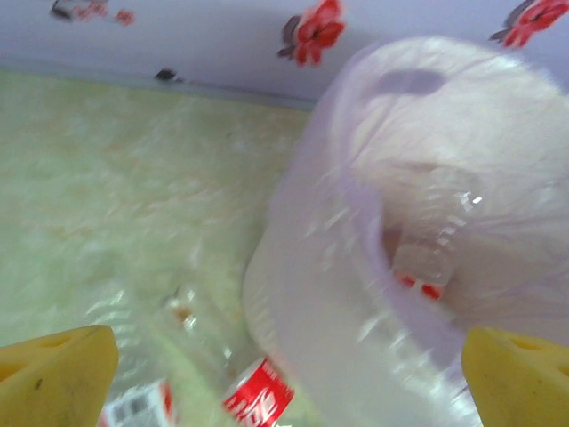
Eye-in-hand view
If the bottle at x=445, y=204 swapped spots with whatever lies at the centre of the frame, would the centre item head left or right? Answer: Right
In a left-to-right scan of the image, is the bottle at x=445, y=204 met before or after the midpoint? Answer: After
